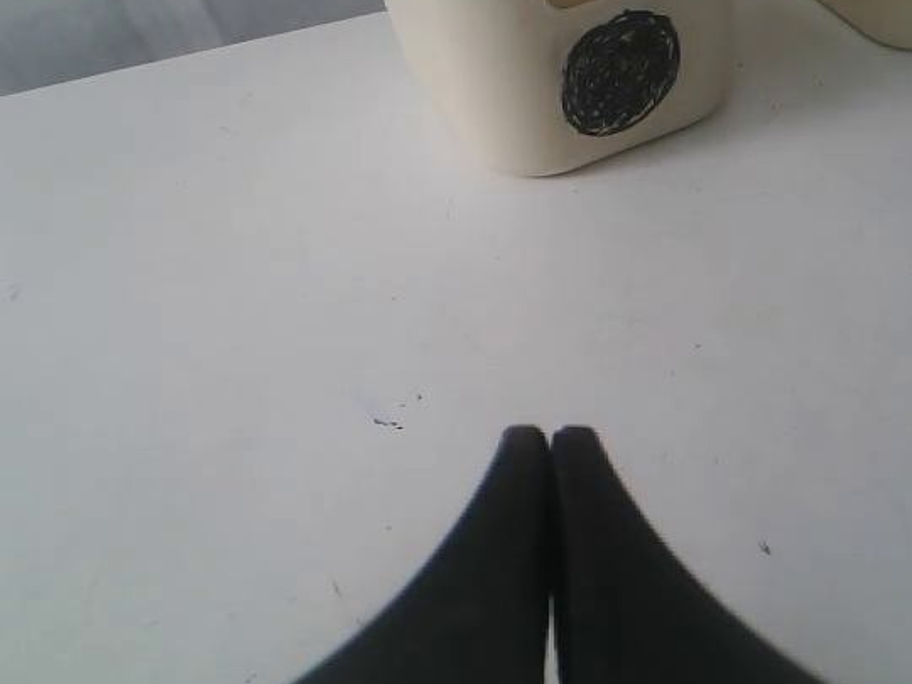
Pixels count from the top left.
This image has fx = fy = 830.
**Question:** Could you tell me whether the black scribbled circle at pixel (620,70) would fit into a gap 0.03m wide? Return JSON.
**Answer:** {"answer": false}

**Question:** Report the depth value at the circle bin at pixel (549,78). (Unit: m) Return JSON.
**Answer:** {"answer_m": 0.407}

